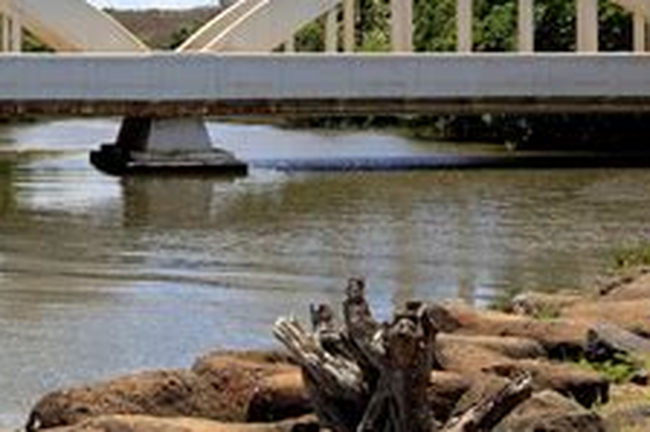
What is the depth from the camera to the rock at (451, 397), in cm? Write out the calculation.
Opposite edges: (442, 370), (442, 420)
Physical size parallel to the image plane ~ 30.6 cm
Size in the image = 420 - 370 = 50 px
Focal length ~ 1510 px
Distance from the camera = focal length * physical size / size in the image = 1510 * 30.6 / 50 = 924.1 cm
